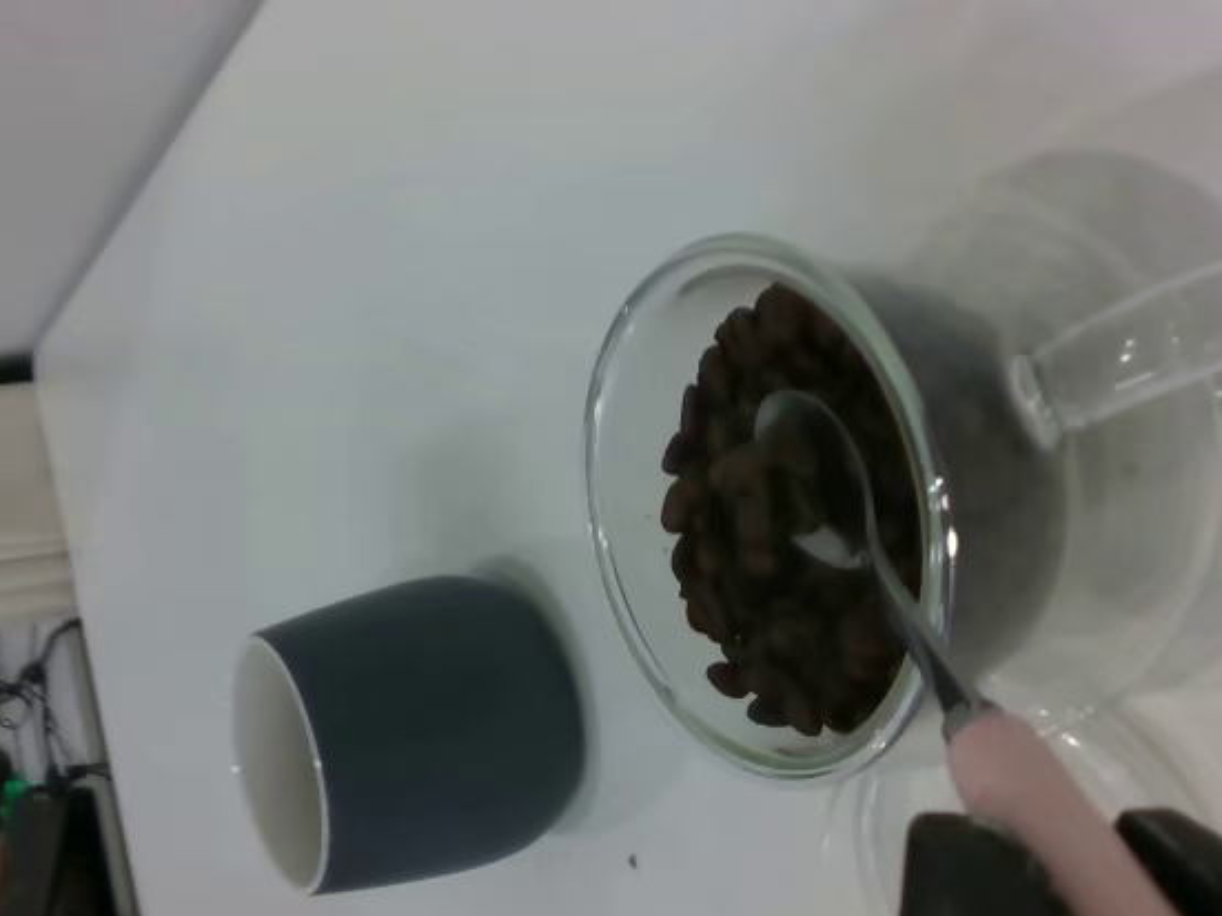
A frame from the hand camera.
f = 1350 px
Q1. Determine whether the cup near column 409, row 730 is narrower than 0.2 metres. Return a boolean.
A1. true

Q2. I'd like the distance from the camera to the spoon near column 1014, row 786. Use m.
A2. roughly 0.127 metres

